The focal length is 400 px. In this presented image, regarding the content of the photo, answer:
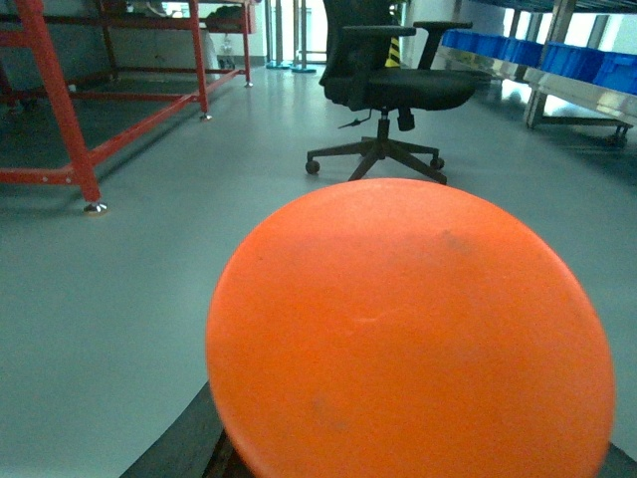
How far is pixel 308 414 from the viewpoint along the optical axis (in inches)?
2.41

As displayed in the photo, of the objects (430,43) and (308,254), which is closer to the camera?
(308,254)

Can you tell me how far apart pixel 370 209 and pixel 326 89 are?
155.2cm

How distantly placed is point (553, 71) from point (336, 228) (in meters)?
2.567

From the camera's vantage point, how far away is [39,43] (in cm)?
110.1

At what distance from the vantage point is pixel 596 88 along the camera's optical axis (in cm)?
179.6

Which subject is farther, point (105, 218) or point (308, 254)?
point (105, 218)

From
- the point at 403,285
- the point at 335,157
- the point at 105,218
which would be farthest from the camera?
the point at 335,157

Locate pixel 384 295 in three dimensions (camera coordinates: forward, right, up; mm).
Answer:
(69, 10, -8)

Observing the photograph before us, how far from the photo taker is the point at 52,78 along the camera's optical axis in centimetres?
115.6

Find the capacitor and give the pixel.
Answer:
(408, 334)

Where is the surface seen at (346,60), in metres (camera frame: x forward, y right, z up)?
(1.467, 0.069, 0.694)

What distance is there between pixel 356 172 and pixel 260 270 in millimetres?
1533

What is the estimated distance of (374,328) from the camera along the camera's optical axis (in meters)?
0.067

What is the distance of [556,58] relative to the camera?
2.115 m

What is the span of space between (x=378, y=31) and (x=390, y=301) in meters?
1.371

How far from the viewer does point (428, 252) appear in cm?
7.1

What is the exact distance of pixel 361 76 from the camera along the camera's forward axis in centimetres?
133.7
